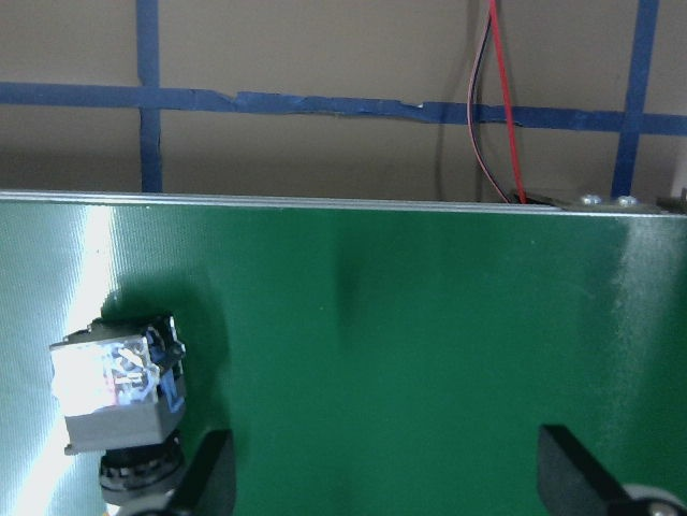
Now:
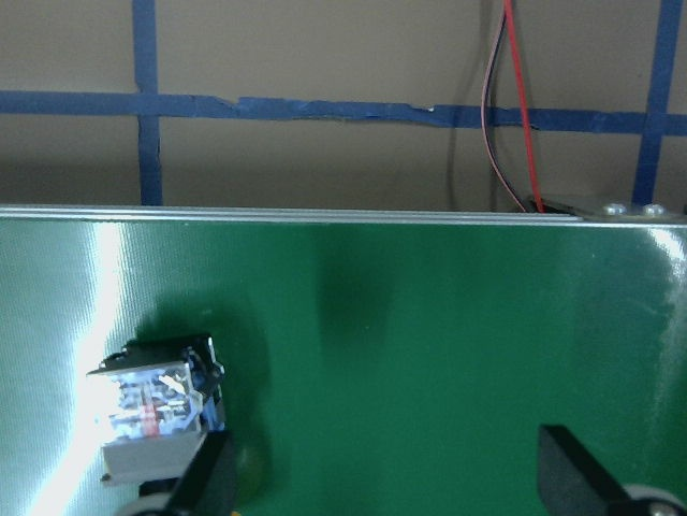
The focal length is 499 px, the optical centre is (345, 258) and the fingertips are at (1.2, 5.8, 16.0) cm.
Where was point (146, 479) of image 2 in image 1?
[106, 448]
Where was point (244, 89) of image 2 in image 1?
[243, 84]
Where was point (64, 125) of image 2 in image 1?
[68, 116]
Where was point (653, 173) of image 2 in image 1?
[630, 169]
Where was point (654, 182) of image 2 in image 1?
[631, 177]
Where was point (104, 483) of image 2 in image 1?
[67, 451]
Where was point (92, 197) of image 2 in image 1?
[90, 184]
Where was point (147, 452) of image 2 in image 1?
[106, 421]
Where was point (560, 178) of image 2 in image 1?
[543, 173]
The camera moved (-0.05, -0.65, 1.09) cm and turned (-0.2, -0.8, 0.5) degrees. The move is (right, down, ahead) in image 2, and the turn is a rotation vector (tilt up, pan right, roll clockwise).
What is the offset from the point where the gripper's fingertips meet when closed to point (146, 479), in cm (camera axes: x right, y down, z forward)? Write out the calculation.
Same point in image 1: (106, 448)
Lens distortion: small
Without the rotation = (106, 448) rotated by (0.2, 0.8, -0.5) degrees = (116, 447)
Parallax in y = 447 − 479 = -32 px
Pixels from centre = 447 − 258 = 189 px
Depth = (focal length × move down − pixels from centre × move ahead) ÷ parallax = (499 × (-0.65) − 189 × 1.09) ÷ (-32) = (-324.35 − 206.01) ÷ (-32) = -530.36 ÷ (-32) = 16.6 cm
Right of the camera = (x − centre x) × depth ÷ focal length = (146 − 345) × 16.6 ÷ 499 = -6.6 cm
Down from the camera = (y − centre y) × depth ÷ focal length = (479 − 258) × 16.6 ÷ 499 = 7.4 cm
From the fingertips = (right, down, depth) − fingertips = (-6.6, 7.4, 16.6) − (1.2, 5.8, 16.0) = (-7.8, 1.6, 0.6) cm
Would the fingertips close on that exact spot? no
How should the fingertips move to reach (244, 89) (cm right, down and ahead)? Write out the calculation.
Same point in image 1: (243, 84)
Lens distortion: small
Without the rotation = (243, 84) rotated by (0.2, 0.8, -0.5) degrees = (249, 83)
Parallax in y = 83 − 89 = -6 px, too small to triangulate
Depth ≈ 22.8 cm
Right of the camera = (x − centre x) × depth ÷ focal length = (244 − 345) × 22.8 ÷ 499 = -4.6 cm
Down from the camera = (y − centre y) × depth ÷ focal length = (89 − 258) × 22.8 ÷ 499 = -7.7 cm
From the fingertips = (right, down, depth) − fingertips = (-4.6, -7.7, 22.8) − (1.2, 5.8, 16.0) = (-5.8, -13.5, 6.8) cm
Would the fingertips close on that exact spot? no
